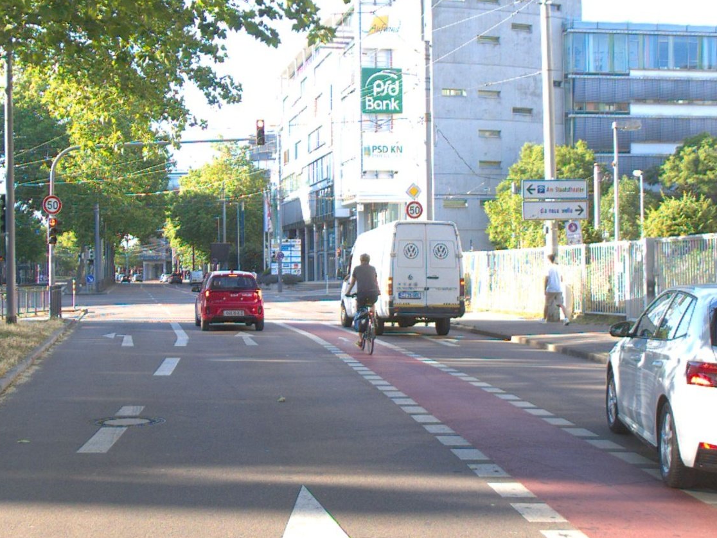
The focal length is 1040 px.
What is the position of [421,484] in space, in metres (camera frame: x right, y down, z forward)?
(0.44, 1.46, 7.42)

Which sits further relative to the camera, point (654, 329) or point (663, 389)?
point (654, 329)

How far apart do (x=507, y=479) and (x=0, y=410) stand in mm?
5982

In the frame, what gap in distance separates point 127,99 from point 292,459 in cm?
1736

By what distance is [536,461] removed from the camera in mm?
8416

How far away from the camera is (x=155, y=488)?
7188 mm

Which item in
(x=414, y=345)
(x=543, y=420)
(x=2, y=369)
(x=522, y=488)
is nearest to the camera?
(x=522, y=488)

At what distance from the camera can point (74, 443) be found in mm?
8936

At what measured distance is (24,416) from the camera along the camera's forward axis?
10.5 meters

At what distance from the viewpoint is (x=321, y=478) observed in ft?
24.9

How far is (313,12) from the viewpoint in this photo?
466 inches

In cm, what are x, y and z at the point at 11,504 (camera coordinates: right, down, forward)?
(-222, 144, 653)

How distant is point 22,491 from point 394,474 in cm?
267

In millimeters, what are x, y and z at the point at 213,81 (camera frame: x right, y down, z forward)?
(-2914, -3594, 20717)

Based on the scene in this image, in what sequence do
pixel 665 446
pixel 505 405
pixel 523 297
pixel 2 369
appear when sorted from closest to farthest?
pixel 665 446 < pixel 505 405 < pixel 2 369 < pixel 523 297

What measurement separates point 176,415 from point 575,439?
13.2 feet

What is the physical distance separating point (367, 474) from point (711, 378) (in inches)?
98.0

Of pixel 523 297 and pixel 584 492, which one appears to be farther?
pixel 523 297

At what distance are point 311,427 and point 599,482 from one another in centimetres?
322

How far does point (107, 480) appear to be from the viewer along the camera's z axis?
7374 millimetres

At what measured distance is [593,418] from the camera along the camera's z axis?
10957 millimetres

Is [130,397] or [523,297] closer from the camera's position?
[130,397]

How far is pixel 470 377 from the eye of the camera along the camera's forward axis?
1497 centimetres
